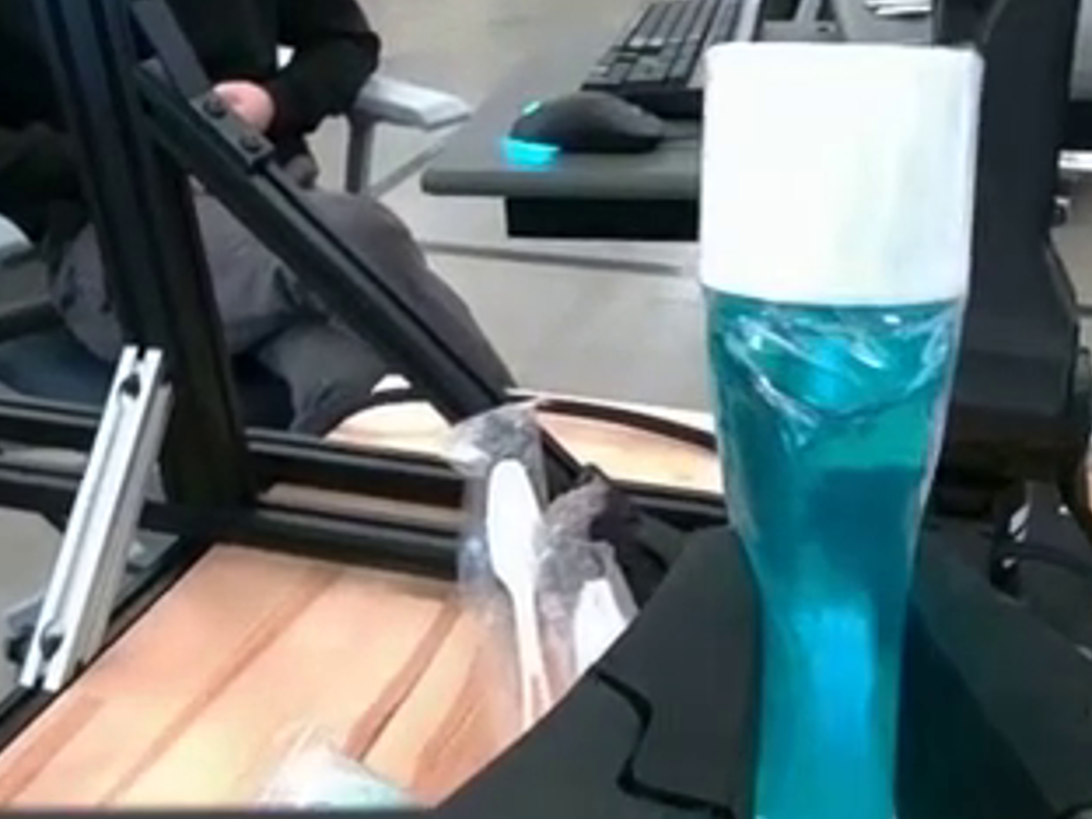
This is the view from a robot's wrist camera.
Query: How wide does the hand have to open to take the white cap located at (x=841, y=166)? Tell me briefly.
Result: Around 2.1 cm across.
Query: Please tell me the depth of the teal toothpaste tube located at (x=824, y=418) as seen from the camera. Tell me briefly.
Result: Close to 8.8 cm.
